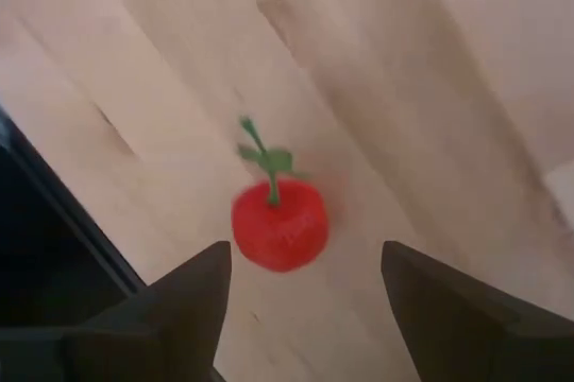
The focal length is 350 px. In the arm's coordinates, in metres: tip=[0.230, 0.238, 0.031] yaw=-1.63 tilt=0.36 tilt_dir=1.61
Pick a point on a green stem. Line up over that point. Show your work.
Green stem: pixel (273, 189)
Where the gripper would land: (344, 191)
Error right in the image ~ -0.024 m
Error up in the image ~ 0.009 m
Image right, in the arm's axes = (cos(yaw), sin(yaw)) = (cos(-1.63), sin(-1.63)) = (-0.059, -0.998)
Image up, in the arm's axes = (-sin(yaw), cos(yaw)) = (0.998, -0.059)
Move = error right * image right + error up * image up = -0.024 * (-0.059, -0.998) + 0.009 * (0.998, -0.059) = (0.010, 0.023) m
Goal = tip + move = (0.230, 0.238) + (0.010, 0.023) = (0.240, 0.261) m
Length of the move = sqrt(0.010**2 + 0.023**2) = 0.025 m
Lined up before the move (within 0.02 m)? 0.025 >= 0.02, so no
